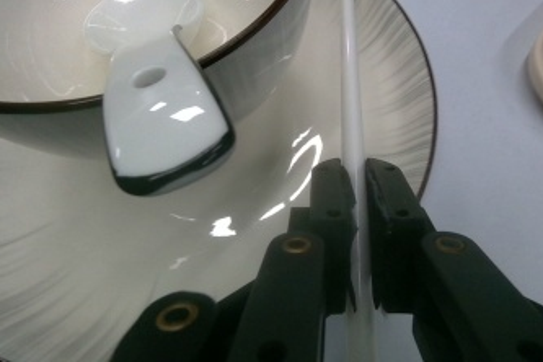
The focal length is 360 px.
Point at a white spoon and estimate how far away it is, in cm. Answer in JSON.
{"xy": [168, 131], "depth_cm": 5.2}
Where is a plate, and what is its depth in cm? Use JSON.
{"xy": [87, 250], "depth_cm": 12.2}
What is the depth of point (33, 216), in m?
0.124
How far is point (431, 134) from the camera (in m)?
0.121
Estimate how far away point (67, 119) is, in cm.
7.1
